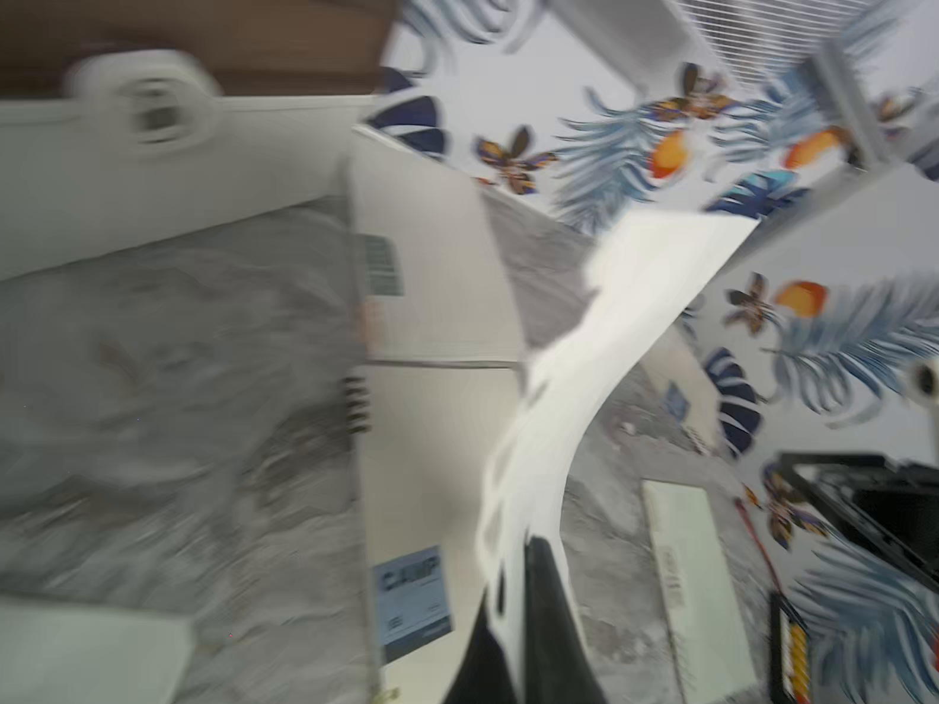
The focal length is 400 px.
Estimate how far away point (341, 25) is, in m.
0.22
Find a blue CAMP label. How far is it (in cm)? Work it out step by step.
Location: (414, 591)
Opposite edges: (375, 610), (448, 599)
Apparent size = sqrt((448 - 375)**2 + (610 - 599)**2) = 74 px
Actual size ~ 5.3 cm
Distance = focal length * actual size / apparent size = 400 * 5.3 / 74 = 28.6 cm
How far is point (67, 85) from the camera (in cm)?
16.3
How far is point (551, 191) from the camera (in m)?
0.66
